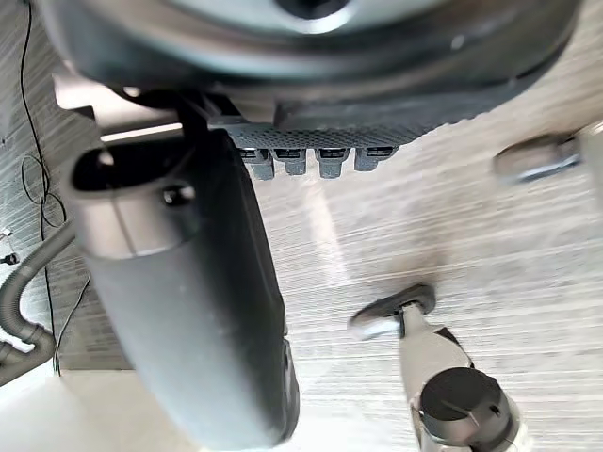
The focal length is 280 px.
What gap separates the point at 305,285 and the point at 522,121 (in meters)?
0.573

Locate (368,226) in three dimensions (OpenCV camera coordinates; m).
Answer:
(0.142, -0.011, 0.654)

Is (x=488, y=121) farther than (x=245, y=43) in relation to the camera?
Yes

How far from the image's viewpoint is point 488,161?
533 millimetres

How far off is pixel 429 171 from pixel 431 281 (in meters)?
0.234

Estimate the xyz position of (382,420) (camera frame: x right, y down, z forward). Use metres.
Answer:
(0.204, 0.508, 0.768)

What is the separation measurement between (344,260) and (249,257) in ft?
2.123

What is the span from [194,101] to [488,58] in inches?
2.10

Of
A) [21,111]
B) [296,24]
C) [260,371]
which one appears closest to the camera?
[296,24]

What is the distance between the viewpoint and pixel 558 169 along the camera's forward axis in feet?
1.581

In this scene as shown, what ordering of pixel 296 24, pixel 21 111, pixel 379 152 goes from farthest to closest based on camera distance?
pixel 21 111 > pixel 379 152 > pixel 296 24

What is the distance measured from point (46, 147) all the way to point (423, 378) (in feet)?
4.397

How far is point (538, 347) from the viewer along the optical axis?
22.17 inches

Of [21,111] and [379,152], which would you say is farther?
[21,111]

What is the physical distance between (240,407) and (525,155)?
60.7cm

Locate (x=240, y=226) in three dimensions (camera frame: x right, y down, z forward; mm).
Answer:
(-14, -1, 62)

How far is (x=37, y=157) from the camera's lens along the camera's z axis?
102.8cm

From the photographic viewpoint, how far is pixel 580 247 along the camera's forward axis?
19.67 inches

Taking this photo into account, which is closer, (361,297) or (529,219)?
(529,219)

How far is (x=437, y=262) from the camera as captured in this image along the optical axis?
61.1cm

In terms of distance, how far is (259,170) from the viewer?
137mm

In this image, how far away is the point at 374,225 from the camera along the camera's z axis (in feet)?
2.129

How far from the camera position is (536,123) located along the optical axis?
489 mm
